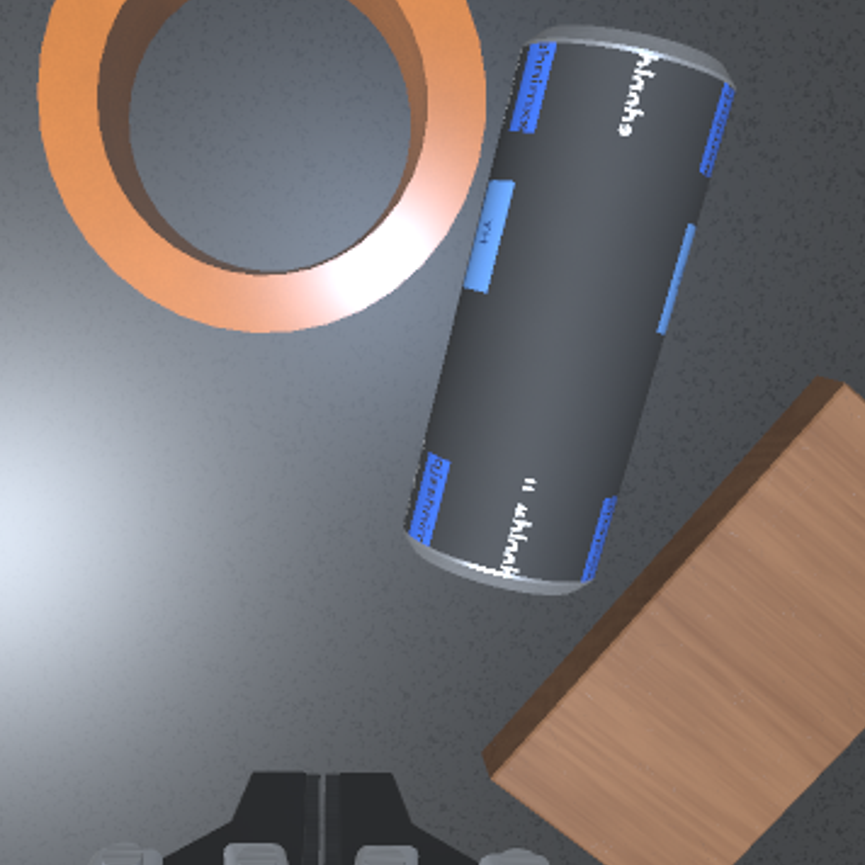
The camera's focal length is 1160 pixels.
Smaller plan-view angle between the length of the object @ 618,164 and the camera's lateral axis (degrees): 76
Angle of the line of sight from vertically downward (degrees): 11
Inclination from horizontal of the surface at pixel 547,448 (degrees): 1
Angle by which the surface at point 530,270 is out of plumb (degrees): 56
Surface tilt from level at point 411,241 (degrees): 0
